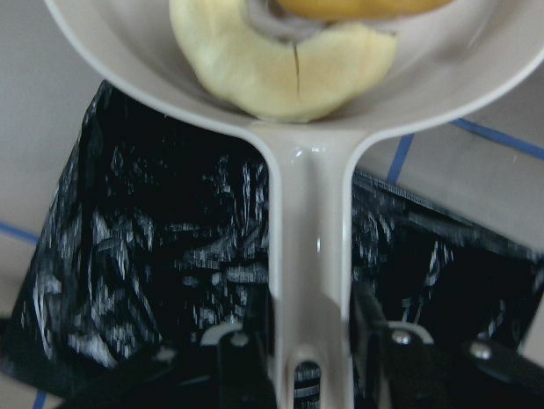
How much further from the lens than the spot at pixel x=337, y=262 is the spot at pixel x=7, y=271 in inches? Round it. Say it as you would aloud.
Nine inches
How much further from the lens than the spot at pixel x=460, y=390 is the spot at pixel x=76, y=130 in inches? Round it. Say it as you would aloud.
Eleven inches
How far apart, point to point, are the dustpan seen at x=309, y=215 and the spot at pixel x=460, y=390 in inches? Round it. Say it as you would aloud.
Three inches
